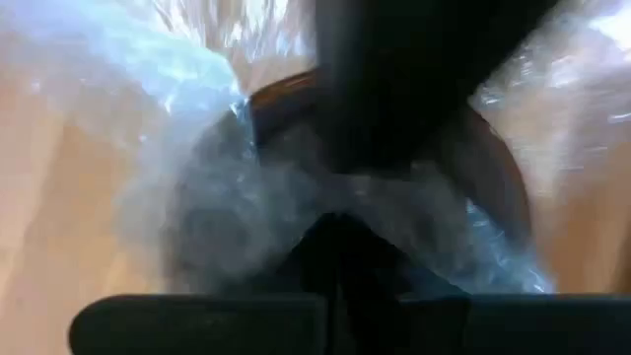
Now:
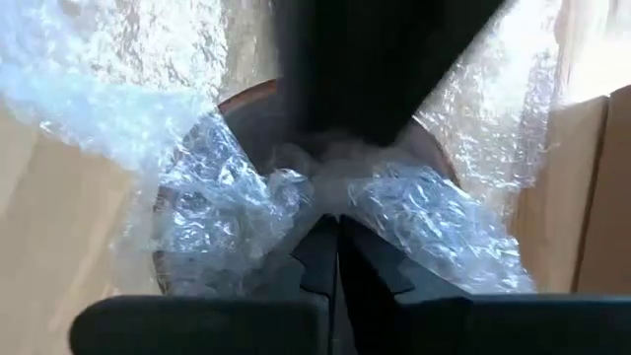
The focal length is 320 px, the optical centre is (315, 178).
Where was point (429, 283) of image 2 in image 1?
on the gripper
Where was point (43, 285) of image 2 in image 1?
[89, 263]
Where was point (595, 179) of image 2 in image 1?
out of view
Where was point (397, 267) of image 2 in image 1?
on the gripper
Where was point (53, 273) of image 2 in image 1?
[97, 252]
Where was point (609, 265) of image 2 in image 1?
out of view
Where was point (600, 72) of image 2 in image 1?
out of view
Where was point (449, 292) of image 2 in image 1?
on the gripper
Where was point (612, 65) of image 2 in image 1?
out of view
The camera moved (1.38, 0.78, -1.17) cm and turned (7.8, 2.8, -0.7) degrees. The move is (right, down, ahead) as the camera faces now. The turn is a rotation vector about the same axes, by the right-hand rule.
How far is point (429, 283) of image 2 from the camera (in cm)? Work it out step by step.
In image 1: it moves with the camera, so can't triangulate
Estimated depth: about 6.1 cm
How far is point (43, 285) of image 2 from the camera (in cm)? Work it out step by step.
In image 1: (89, 263)
Lens distortion: small
With the camera's turn undone = (89, 263) rotated by (-7.8, -2.8, 0.7) degrees = (52, 313)
Shift in y = 313 - 285 = 28 px
Pixels from centre = 313 - 178 = 135 px
Depth = (focal length * move down - pixels from centre * move ahead) / shift = (320 * 0.78 - 135 * (-1.17)) / 28 = (249.6 - (-157.95)) / 28 = 407.55 / 28 = 14.6 cm
